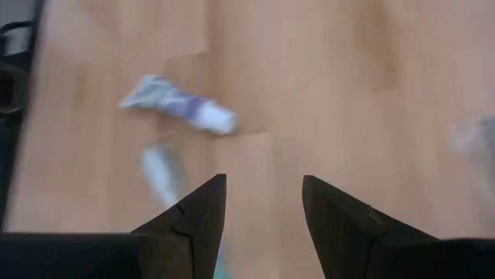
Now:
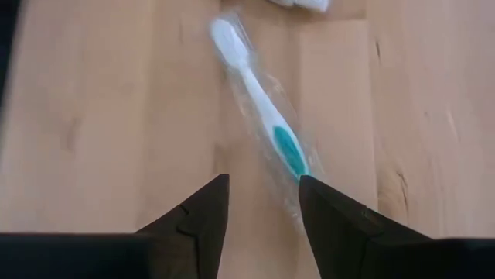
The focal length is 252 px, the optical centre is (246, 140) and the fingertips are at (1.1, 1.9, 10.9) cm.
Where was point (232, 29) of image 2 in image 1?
[156, 158]
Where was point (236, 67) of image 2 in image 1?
[158, 191]
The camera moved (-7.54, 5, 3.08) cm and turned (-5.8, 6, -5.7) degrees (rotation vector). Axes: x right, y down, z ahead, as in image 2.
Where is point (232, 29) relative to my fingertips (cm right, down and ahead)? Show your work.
Match in image 1: (156, 158)
Lens distortion: small
With the camera's turn undone = (156, 158) rotated by (5.8, -6, 5.7) degrees = (125, 122)
Parallax in x = 125 - 232 = -107 px
Pixels from centre = 125 - 246 = -121 px
Depth = (focal length × move right - pixels from centre × move ahead) / parallax = (252 × (-7.54) - (-121) × 3.08) / (-107) = (-1900.08 - (-372.68)) / (-107) = -1527.4 / (-107) = 14.3 cm
Right of the camera = (x - centre x) × depth / focal length = (232 - 246) × 14.3 / 252 = -0.8 cm
Down from the camera = (y - centre y) × depth / focal length = (29 - 140) × 14.3 / 252 = -6.3 cm
From the fingertips = (right, down, depth) - fingertips = (-0.8, -6.3, 14.3) - (1.1, 1.9, 10.9) = (-1.9, -8.2, 3.4) cm
Would the fingertips close on that exact spot? no
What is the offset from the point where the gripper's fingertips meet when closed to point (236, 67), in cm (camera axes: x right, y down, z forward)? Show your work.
Match in image 1: (158, 191)
Lens distortion: small
With the camera's turn undone = (158, 191) rotated by (5.8, -6, 5.7) degrees = (125, 156)
Parallax in x = 125 - 236 = -111 px
Pixels from centre = 125 - 246 = -121 px
Depth = (focal length × move right - pixels from centre × move ahead) / parallax = (252 × (-7.54) - (-121) × 3.08) / (-111) = (-1900.08 - (-372.68)) / (-111) = -1527.4 / (-111) = 13.8 cm
Right of the camera = (x - centre x) × depth / focal length = (236 - 246) × 13.8 / 252 = -0.5 cm
Down from the camera = (y - centre y) × depth / focal length = (67 - 140) × 13.8 / 252 = -4.0 cm
From the fingertips = (right, down, depth) - fingertips = (-0.5, -4.0, 13.8) - (1.1, 1.9, 10.9) = (-1.6, -5.9, 2.9) cm
Would the fingertips close on that exact spot? no
